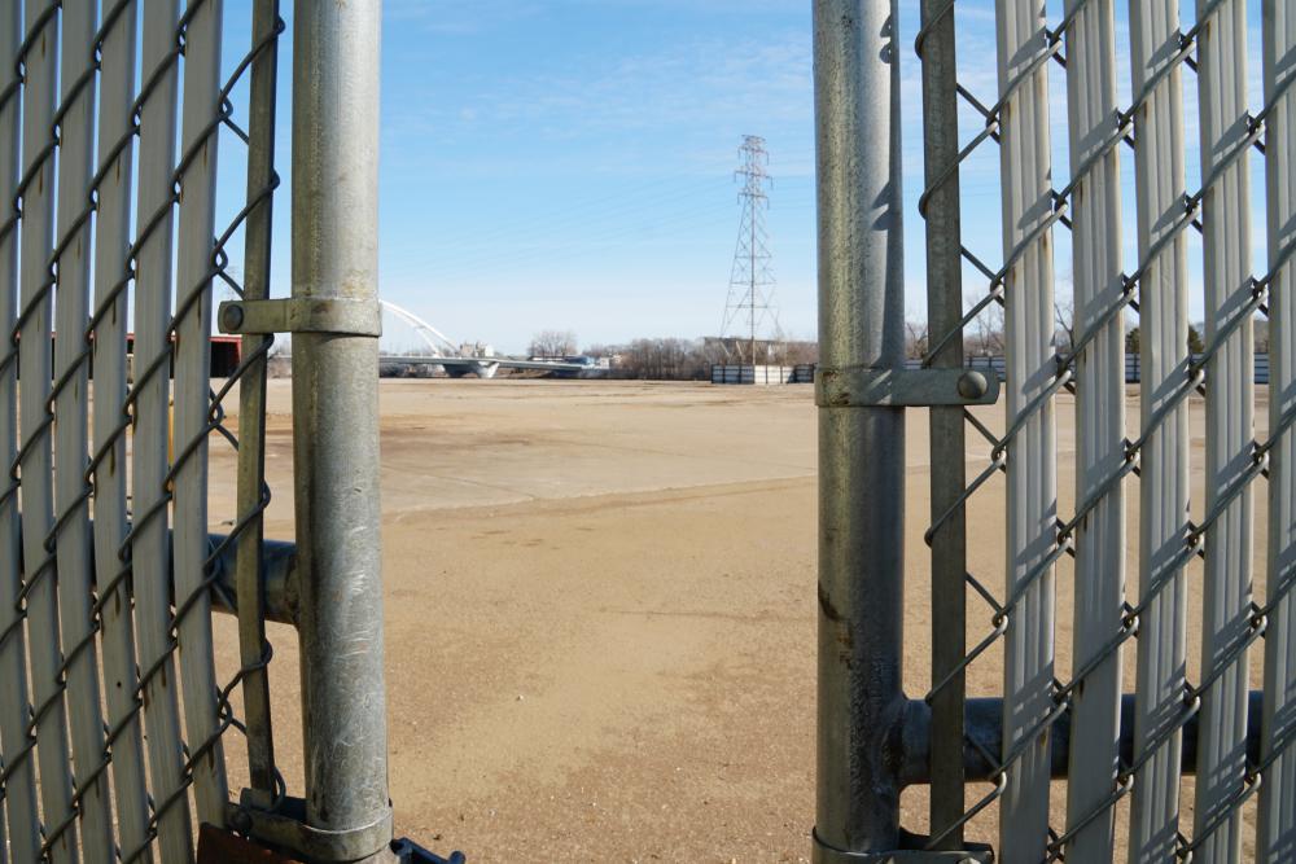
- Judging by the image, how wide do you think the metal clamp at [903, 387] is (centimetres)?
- 2.2 centimetres
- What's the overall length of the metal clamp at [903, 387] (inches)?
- 4.1 inches
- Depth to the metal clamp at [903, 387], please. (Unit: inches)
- 32.8 inches
